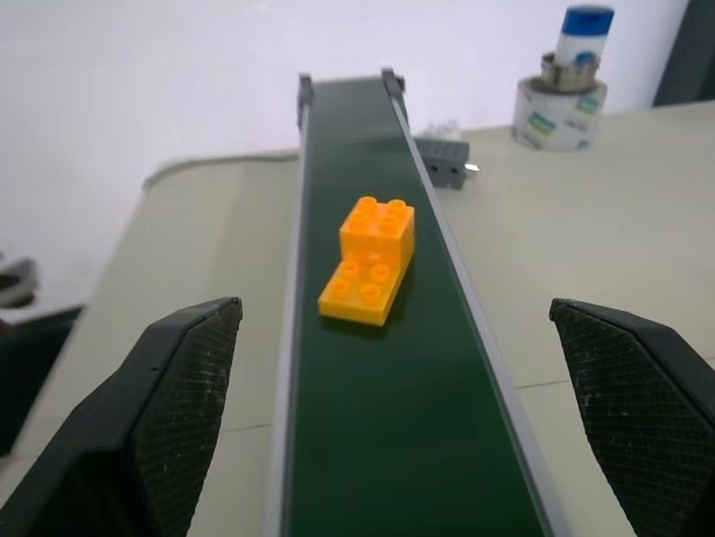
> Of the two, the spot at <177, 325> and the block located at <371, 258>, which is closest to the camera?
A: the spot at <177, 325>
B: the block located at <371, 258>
A
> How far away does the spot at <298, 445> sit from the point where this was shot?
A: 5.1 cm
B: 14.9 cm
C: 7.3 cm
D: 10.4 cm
B
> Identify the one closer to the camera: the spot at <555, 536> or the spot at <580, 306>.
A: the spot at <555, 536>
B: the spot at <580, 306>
B
